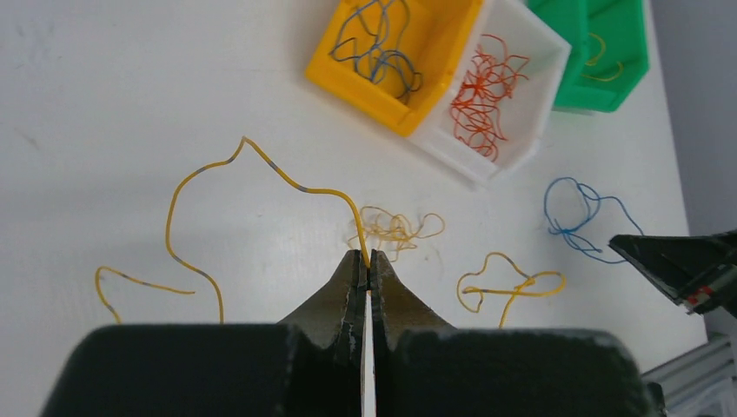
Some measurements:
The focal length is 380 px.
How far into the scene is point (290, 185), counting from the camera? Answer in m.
0.356 m
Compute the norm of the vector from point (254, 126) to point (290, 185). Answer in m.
0.063 m
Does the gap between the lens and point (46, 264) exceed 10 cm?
yep
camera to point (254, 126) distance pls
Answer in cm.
34.7 cm
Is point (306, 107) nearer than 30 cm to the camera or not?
nope
